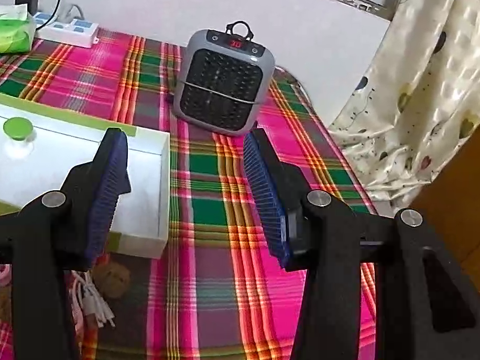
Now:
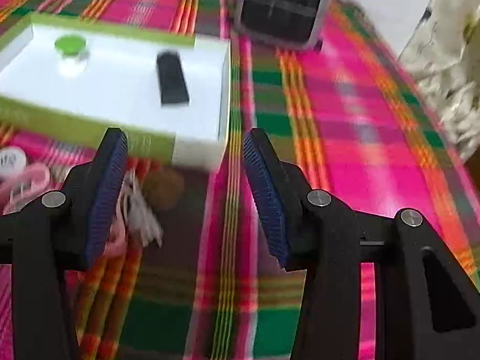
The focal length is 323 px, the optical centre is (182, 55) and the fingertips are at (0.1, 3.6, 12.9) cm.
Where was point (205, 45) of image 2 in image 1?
[146, 135]
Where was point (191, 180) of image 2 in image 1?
[135, 273]
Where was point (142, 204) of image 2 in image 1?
[94, 292]
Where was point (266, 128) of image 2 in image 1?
[201, 217]
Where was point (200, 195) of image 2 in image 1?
[144, 285]
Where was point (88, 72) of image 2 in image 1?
[34, 155]
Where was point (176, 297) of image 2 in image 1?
out of view
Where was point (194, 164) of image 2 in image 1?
[138, 254]
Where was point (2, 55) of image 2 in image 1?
out of view
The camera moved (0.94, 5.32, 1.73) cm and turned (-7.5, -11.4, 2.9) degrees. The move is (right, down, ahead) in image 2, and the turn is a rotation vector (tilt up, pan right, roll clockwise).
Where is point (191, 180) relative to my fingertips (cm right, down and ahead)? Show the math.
Same point in image 1: (135, 273)
Lens distortion: too large to triangulate
Depth by eye: about 23.3 cm
Right of the camera: about 0.7 cm
Down from the camera: about 9.5 cm
Offset = (right, down, depth) - fingertips = (0.7, 9.5, 23.3) - (0.1, 3.6, 12.9) = (0.6, 5.9, 10.4) cm
Between the fingers? no
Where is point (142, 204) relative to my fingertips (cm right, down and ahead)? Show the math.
Same point in image 1: (94, 292)
Lens distortion: too large to triangulate
Depth by eye: about 19.5 cm
Right of the camera: about -2.6 cm
Down from the camera: about 9.7 cm
Offset = (right, down, depth) - fingertips = (-2.6, 9.7, 19.5) - (0.1, 3.6, 12.9) = (-2.7, 6.1, 6.6) cm
Between the fingers? no
